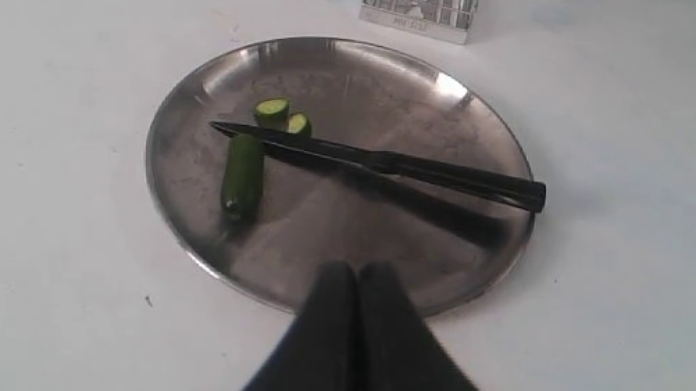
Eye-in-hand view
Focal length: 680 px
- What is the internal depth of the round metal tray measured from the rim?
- About 1.4 cm
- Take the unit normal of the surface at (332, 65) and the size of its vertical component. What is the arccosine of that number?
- About 20°
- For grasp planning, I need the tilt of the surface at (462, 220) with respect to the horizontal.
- About 2°
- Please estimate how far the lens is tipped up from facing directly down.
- About 43°
